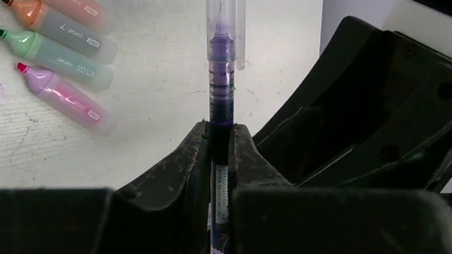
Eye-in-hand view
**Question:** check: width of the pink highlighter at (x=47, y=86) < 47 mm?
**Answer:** yes

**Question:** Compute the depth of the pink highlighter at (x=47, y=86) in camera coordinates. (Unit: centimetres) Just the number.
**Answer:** 28.6

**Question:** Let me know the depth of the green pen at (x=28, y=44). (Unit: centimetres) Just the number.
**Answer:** 27.0

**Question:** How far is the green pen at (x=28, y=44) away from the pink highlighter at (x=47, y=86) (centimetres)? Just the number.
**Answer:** 3.7

